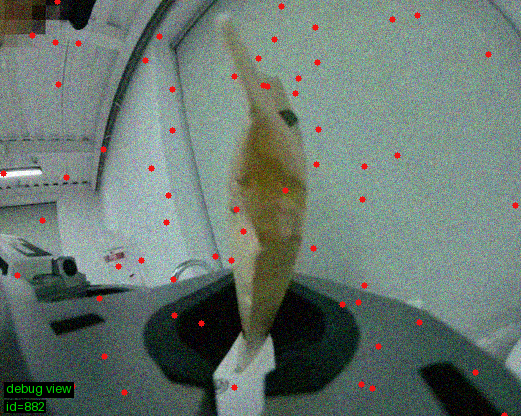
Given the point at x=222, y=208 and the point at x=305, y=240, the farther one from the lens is the point at x=222, y=208.
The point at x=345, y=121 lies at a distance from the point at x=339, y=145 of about 2.9 inches.
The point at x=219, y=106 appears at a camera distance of 26.7 inches.
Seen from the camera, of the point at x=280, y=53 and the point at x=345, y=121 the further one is the point at x=280, y=53.
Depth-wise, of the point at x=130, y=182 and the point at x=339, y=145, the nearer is the point at x=339, y=145.
